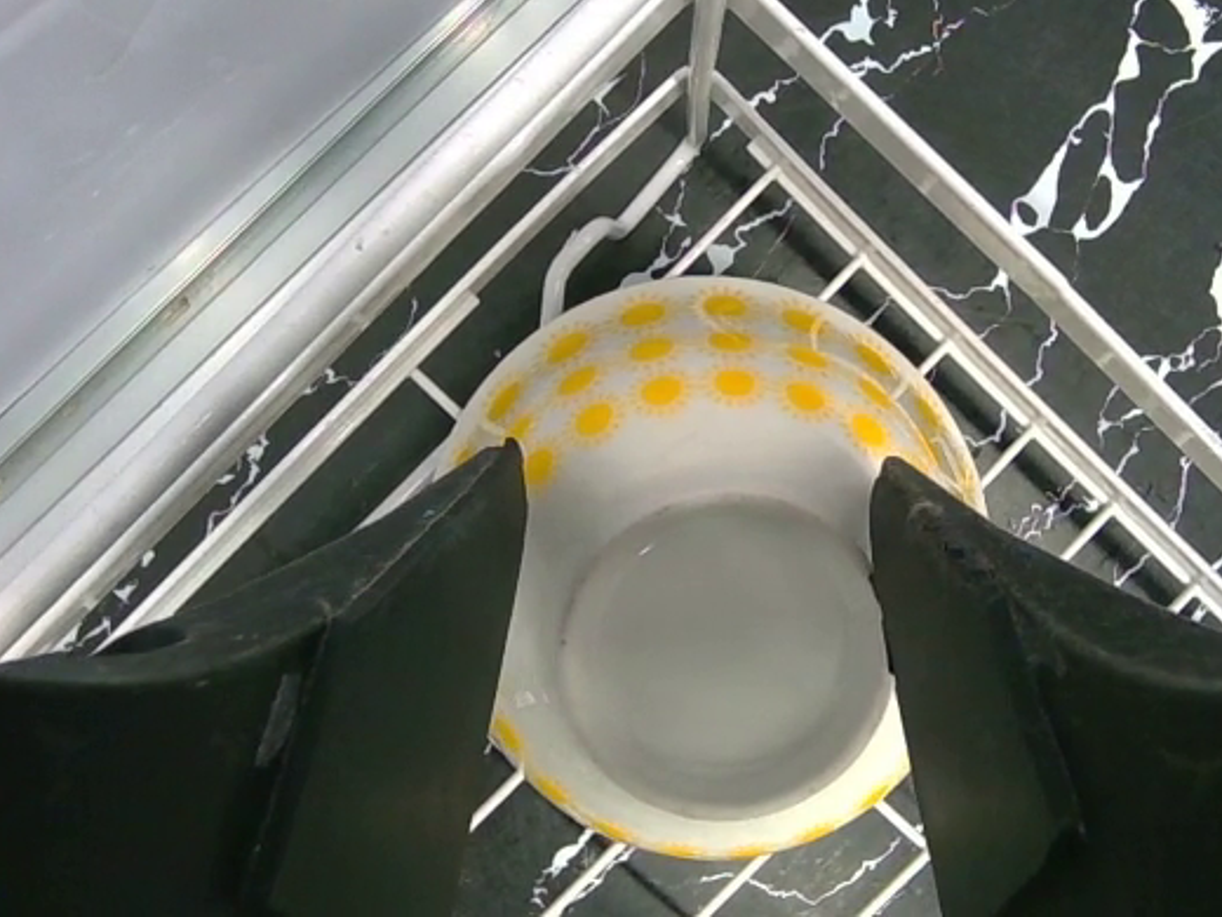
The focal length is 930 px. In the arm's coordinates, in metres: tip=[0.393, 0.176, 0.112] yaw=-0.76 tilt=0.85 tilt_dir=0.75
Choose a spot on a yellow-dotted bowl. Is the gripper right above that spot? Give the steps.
Yellow-dotted bowl: pixel (699, 687)
Going straight down, the gripper lands at: (693, 476)
Gap right in the image ≈ 0.001 m
Gap up in the image ≈ -0.031 m
Image right, in the arm's axes = (cos(yaw), sin(yaw)) = (cos(-0.76), sin(-0.76)) = (0.725, -0.689)
Image up, in the arm's axes = (-sin(yaw), cos(yaw)) = (0.689, 0.725)
Move = gap right × image right + gap up × image up = 0.001 × (0.725, -0.689) + (-0.031) × (0.689, 0.725) = (-0.021, -0.023) m
Goal = tip + move = (0.393, 0.176) + (-0.021, -0.023) = (0.372, 0.153) m
Length of the move = √((-0.021)² + (-0.023)²) = 0.031 m
Lined up (within 0.02 m)? 0.031 ≥ 0.02, so no
